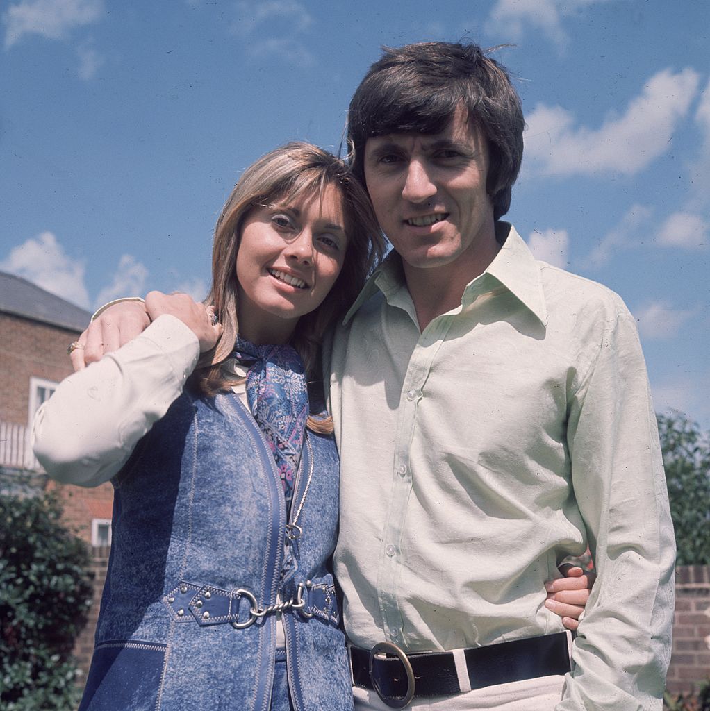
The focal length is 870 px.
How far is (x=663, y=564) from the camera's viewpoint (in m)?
2.15

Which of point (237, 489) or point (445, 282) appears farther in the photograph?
point (445, 282)

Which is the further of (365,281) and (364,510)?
(365,281)

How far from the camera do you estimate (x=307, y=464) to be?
2426 mm

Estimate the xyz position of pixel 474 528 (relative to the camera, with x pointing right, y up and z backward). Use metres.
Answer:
(0.31, -0.44, -2.24)

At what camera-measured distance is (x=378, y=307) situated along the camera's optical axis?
2834 millimetres

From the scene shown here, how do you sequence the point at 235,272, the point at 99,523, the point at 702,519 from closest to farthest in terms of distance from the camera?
the point at 235,272 < the point at 702,519 < the point at 99,523

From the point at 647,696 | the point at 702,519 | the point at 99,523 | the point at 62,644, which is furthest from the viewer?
the point at 99,523

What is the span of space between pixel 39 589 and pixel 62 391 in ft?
28.5

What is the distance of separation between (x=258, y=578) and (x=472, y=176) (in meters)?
1.29

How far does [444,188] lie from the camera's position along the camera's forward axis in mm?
2533

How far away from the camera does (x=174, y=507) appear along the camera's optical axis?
2154mm

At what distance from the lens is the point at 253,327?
8.86ft

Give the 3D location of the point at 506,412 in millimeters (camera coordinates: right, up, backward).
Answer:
(398, -149, -2287)

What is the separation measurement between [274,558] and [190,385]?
521 mm

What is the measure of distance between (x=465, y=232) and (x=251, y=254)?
64 centimetres

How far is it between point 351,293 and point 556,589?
1198 mm

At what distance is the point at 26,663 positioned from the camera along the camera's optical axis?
9391 millimetres

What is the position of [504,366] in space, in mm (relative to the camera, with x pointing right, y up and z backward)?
(400, -29, -2338)

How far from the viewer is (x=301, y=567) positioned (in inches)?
88.9

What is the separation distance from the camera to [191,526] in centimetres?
214

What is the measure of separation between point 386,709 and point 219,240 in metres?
1.42

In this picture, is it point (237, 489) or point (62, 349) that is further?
point (62, 349)
